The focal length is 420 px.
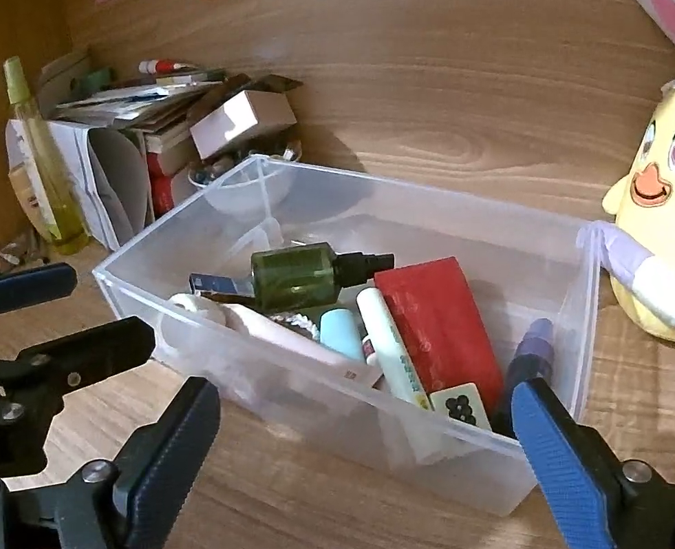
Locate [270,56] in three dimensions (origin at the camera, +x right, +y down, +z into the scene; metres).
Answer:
(-0.067, -0.209, 0.370)

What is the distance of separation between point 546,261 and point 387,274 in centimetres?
10.4

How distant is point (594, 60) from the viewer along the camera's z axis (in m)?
0.254

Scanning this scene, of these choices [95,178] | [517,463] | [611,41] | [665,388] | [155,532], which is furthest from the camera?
[95,178]

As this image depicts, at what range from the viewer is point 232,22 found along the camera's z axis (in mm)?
360

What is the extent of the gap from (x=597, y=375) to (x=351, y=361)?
0.153 metres

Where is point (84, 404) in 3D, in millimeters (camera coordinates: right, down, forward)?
(-173, 88, 242)

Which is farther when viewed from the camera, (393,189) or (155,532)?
(393,189)

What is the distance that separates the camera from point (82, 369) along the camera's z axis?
117mm

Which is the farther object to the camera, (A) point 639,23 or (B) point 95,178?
(B) point 95,178

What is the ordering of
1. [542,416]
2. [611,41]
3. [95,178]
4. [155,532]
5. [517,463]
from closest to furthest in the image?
[155,532] < [542,416] < [517,463] < [611,41] < [95,178]

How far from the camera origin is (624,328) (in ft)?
0.803

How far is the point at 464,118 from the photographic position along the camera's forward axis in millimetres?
335

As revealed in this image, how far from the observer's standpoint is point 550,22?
25.3cm

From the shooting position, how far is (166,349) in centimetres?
24.1

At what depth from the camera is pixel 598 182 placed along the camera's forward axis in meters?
0.311

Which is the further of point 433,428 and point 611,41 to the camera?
point 611,41

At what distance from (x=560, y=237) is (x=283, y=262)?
0.175 meters

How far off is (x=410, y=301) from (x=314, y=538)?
0.145 m

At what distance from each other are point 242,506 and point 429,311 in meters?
0.152

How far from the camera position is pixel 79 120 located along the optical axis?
12.94 inches

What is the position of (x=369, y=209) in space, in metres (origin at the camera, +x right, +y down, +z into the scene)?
(0.022, -0.046, 0.298)

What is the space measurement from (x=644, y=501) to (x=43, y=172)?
47.7 centimetres
